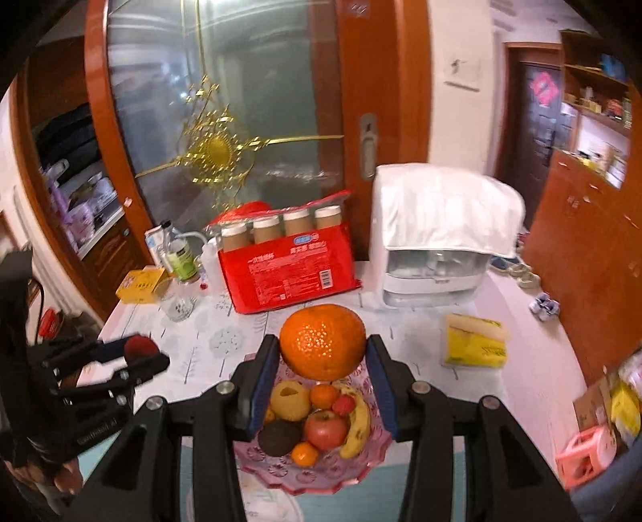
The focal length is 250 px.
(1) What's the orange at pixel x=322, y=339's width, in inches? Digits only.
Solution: 1.6
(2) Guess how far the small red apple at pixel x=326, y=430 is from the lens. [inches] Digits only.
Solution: 12.1
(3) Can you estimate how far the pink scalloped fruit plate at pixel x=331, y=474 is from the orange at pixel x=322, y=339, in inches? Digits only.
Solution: 11.9
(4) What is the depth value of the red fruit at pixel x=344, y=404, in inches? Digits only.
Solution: 12.7
